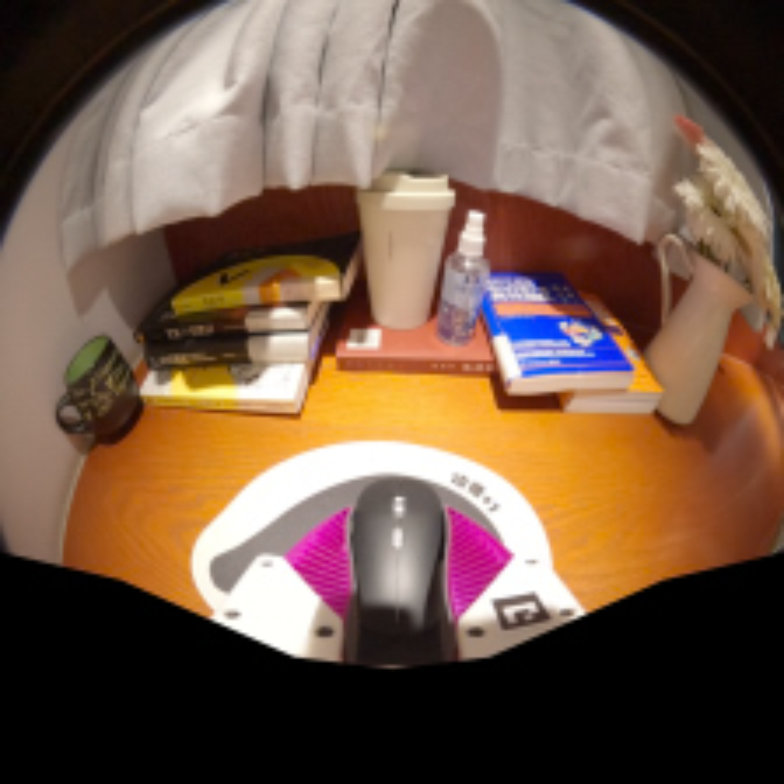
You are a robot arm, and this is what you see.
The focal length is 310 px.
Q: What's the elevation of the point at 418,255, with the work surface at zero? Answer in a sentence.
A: It's 11 cm up.
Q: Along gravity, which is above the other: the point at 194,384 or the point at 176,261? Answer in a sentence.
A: The point at 176,261 is higher.
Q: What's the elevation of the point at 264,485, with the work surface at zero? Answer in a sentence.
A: It's 0 cm up.
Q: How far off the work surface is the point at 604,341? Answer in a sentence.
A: Its height is 6 cm.
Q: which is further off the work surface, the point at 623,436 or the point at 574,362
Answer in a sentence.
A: The point at 574,362 is higher.
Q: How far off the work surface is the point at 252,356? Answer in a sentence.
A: Its height is 4 cm.
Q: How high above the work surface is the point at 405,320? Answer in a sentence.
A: It's 4 cm up.
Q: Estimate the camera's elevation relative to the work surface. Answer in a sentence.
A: The camera is at 21 cm.
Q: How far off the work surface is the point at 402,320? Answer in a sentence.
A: Its height is 4 cm.
